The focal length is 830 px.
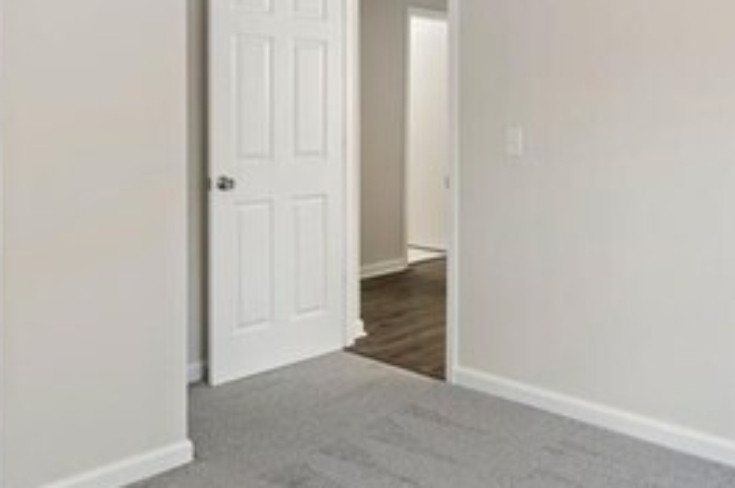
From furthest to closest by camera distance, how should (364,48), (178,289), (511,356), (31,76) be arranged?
(364,48)
(511,356)
(178,289)
(31,76)

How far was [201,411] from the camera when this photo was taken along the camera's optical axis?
366 centimetres

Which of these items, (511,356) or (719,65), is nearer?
(719,65)

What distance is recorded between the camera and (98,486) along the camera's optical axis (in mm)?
2946

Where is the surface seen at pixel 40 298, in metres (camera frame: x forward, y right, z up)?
(2.74, -0.99, -0.14)

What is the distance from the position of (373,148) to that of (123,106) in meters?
3.31

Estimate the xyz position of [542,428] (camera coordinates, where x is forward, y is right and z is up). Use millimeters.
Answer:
(3340, 697, -702)

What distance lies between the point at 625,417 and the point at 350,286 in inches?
66.6

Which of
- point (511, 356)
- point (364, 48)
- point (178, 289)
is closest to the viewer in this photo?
point (178, 289)

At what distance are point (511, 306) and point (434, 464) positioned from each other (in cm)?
83

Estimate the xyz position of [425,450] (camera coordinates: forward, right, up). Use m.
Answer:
(3.17, 0.23, -0.73)

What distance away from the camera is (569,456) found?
3.08 m

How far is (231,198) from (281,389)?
0.89 metres

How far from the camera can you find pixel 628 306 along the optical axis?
318 centimetres

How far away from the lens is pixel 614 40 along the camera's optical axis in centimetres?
307

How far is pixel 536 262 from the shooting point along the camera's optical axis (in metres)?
3.48

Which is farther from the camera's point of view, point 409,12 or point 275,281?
point 409,12

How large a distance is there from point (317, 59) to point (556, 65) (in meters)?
1.34

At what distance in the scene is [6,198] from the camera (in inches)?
103

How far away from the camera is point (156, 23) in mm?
2862

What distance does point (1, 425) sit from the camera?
107 inches

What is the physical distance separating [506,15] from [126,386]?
2.05m

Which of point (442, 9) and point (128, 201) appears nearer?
point (128, 201)
